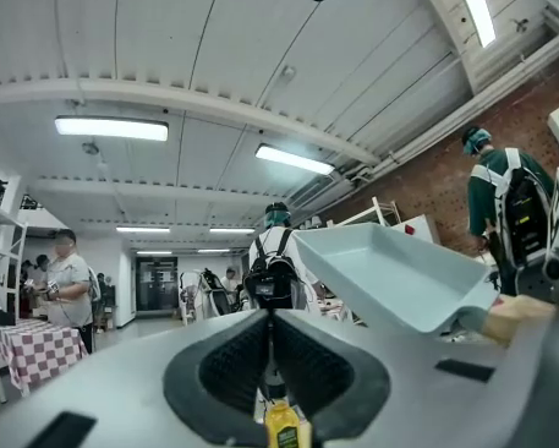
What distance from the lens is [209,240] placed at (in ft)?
16.72

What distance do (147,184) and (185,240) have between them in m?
2.40

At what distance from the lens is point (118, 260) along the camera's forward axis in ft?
13.49

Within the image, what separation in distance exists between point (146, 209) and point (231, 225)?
2260mm

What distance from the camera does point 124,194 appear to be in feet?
8.86

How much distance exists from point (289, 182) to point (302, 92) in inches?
80.60

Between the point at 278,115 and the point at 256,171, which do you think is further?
the point at 256,171

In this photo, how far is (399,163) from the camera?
270.2 cm

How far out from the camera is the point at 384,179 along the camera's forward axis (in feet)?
10.37

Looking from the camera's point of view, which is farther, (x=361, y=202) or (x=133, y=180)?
(x=361, y=202)

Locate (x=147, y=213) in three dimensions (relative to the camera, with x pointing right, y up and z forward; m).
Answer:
(-3.202, 0.235, 3.853)

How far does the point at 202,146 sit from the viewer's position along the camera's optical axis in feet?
7.65

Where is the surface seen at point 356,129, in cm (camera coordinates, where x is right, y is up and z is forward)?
(116.0, 140.2, 245.3)

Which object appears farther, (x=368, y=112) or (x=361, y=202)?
(x=361, y=202)

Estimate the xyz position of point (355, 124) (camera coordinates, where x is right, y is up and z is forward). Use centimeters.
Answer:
(110.8, 143.0, 236.2)

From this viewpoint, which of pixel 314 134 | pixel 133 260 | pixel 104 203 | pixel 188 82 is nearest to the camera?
pixel 188 82

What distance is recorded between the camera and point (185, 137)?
2.11m

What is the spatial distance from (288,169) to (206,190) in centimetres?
164.6

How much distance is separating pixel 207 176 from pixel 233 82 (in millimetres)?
1818

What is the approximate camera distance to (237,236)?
16.704 feet

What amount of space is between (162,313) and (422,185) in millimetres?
6838

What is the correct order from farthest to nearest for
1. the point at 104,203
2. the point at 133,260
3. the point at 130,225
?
1. the point at 133,260
2. the point at 130,225
3. the point at 104,203

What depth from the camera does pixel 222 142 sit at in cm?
235.8
